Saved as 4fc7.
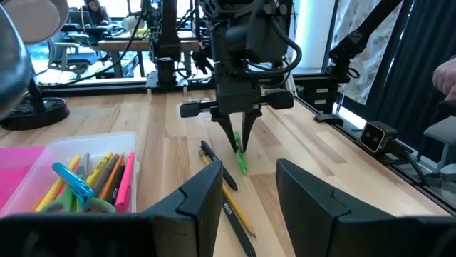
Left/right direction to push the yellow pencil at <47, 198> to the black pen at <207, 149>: right.
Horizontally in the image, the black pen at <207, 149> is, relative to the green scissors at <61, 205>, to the right.
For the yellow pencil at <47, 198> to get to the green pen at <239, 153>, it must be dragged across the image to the right.
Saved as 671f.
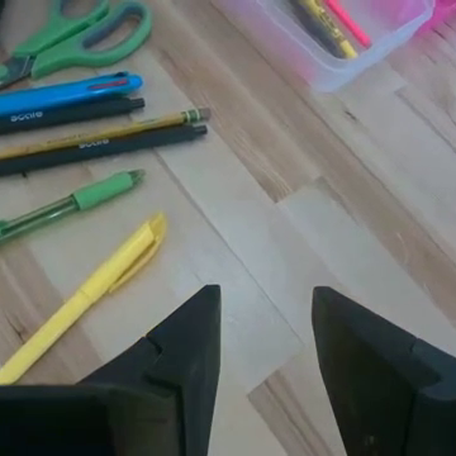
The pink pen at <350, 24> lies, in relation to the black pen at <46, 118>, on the right side of it in the image.
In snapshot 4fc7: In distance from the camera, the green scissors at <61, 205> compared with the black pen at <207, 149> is closer.
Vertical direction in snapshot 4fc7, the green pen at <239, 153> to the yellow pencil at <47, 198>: down.
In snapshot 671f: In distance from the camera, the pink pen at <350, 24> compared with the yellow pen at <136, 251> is farther.
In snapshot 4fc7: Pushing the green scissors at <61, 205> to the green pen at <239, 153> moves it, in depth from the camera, farther
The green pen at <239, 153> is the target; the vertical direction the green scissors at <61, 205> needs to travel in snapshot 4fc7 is up.
